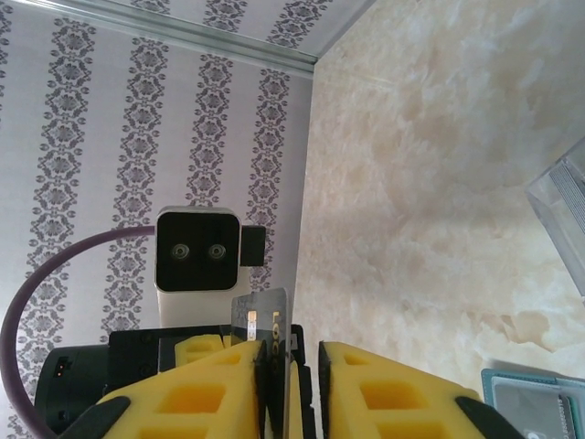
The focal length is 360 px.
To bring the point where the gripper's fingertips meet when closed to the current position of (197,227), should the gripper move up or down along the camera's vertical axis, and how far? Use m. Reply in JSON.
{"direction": "up", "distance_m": 0.033}

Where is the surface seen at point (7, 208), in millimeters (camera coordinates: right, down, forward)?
(-519, -26, 647)

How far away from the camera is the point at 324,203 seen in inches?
25.91

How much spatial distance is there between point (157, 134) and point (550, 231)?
0.693 meters

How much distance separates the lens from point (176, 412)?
6.8 cm

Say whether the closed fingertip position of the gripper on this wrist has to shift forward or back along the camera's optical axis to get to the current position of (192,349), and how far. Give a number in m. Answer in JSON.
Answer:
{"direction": "forward", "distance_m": 0.058}

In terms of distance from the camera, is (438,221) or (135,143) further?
(135,143)

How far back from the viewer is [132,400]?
0.208 ft

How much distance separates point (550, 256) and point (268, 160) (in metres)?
0.620

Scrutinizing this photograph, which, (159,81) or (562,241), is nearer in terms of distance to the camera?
(562,241)

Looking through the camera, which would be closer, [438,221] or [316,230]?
[438,221]

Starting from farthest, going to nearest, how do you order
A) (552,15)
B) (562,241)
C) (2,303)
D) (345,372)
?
(2,303)
(552,15)
(562,241)
(345,372)

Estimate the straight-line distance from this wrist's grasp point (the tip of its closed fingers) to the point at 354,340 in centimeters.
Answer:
45.2

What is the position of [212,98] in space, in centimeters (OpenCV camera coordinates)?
(-17.2, -26.8, 76.8)

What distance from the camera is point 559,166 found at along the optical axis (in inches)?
8.33

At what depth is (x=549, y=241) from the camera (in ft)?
0.875

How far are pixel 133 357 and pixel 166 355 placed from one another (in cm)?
3.4

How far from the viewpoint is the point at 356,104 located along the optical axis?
0.578 meters

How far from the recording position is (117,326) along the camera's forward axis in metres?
0.706

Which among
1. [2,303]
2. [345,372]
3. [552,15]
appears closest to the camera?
[345,372]

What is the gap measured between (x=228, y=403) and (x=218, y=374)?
0.011m

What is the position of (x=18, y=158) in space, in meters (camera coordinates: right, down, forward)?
(-0.503, -0.119, 0.653)

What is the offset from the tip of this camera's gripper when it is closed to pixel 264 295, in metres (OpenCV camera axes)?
(-0.009, -0.014, 0.011)

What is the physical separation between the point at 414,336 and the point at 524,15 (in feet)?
1.060

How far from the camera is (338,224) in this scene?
59.8 centimetres

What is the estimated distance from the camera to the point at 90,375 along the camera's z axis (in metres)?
0.222

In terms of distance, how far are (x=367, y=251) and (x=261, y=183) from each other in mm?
370
